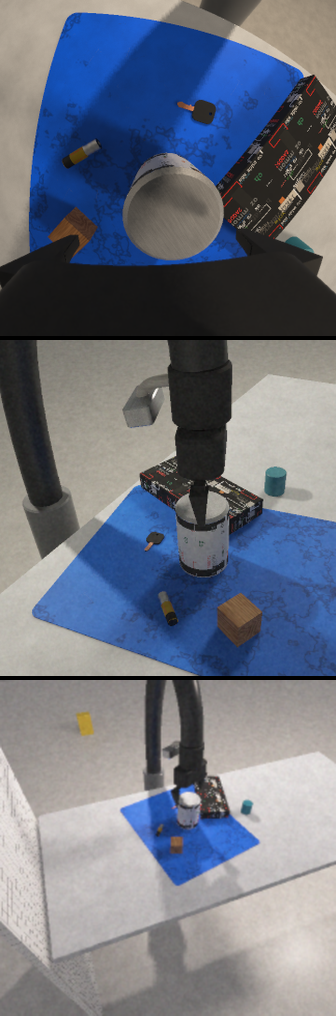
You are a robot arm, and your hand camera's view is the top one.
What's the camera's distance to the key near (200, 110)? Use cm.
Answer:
Depth: 23.8 cm.
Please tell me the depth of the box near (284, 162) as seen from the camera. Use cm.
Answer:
Close to 22.4 cm.
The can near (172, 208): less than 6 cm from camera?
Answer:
nope
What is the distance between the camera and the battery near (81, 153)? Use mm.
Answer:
228 mm from the camera.
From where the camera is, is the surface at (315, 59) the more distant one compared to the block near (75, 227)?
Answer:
yep
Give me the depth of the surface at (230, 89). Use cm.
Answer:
Somewhere near 23.9 cm.
